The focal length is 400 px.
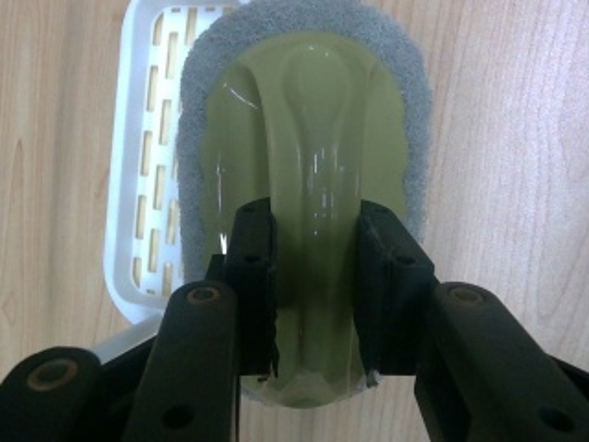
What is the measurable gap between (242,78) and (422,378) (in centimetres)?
8.1

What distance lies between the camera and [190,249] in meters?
0.140

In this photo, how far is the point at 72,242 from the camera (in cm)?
22.2

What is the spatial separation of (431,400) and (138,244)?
0.536ft

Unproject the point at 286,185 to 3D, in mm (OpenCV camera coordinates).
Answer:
(-2, -9, 95)

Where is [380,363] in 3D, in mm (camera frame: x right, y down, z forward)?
(17, 29, 82)

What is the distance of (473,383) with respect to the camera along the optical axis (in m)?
0.057

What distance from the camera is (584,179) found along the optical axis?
166mm

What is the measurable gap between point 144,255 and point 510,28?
19.3cm

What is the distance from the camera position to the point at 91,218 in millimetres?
218

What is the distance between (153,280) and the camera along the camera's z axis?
198mm

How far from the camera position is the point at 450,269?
0.588 ft

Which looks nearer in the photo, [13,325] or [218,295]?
[218,295]

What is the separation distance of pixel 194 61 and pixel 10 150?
0.574 feet

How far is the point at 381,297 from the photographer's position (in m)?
0.080

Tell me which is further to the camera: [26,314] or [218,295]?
[26,314]

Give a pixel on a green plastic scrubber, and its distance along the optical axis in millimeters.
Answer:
(308,139), 95 millimeters

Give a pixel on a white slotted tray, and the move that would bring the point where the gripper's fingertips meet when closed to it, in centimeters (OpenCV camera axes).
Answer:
(135, 185), offset (-8.3, -2.5, 8.1)

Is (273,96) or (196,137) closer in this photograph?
(273,96)
